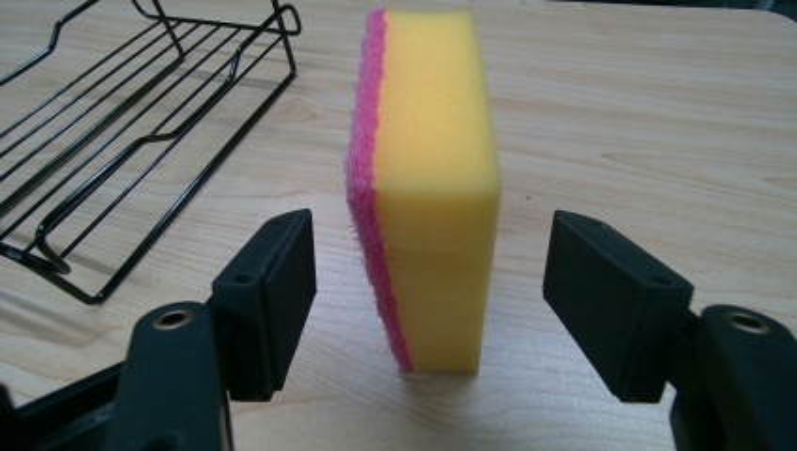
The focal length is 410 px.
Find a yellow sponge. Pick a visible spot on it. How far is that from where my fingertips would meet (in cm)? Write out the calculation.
Where the fingertips would meet: at (430, 249), depth: about 11.2 cm
Yellow sponge: at (437, 188), depth: about 7.5 cm
Forward = object depth - fingertip depth = 7.5 - 11.2 = -3.7 cm
Right of the fingertips: about -0.2 cm
Down from the fingertips: about -1.3 cm
Total distance = sqrt(forward^2 + right^2 + down^2) = sqrt((-3.7)^2 + (-0.2)^2 + (-1.3)^2) = 3.9 cm
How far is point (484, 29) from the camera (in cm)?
31.3
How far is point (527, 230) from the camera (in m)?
0.198
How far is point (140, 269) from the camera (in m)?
0.205
